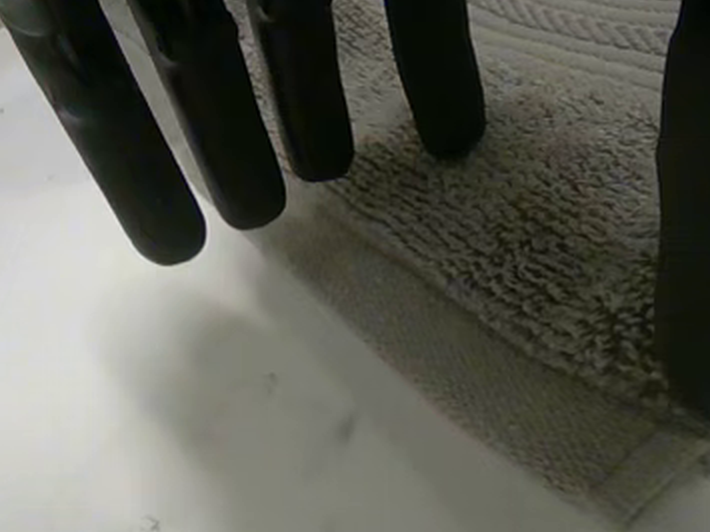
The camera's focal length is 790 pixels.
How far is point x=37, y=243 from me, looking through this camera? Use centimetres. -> Around 45.5cm.
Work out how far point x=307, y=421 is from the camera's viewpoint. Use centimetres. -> About 33.6cm from the camera.
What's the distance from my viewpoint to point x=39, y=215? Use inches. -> About 18.4in from the camera.
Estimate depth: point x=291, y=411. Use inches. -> Maybe 13.4in.
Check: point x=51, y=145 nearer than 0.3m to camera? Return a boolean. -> false
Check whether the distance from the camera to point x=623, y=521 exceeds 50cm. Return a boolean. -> false
